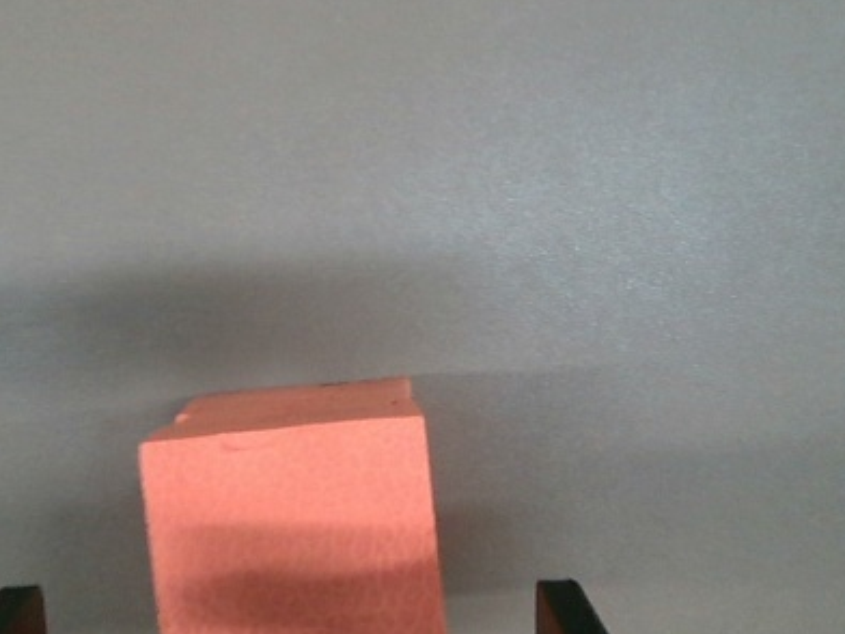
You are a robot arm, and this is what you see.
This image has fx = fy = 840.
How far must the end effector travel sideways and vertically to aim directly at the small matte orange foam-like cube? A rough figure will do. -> About 2mm to the left and 18mm up.
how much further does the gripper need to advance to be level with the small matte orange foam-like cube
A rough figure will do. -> The small matte orange foam-like cube is 10mm ahead.
